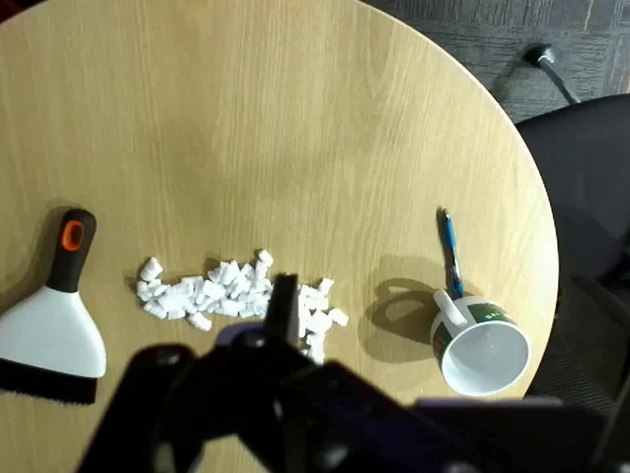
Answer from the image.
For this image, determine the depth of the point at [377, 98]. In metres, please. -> 0.557
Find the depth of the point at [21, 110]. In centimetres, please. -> 53.6
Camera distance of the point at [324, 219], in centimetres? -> 61.3
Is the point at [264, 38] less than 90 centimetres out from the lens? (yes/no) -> yes
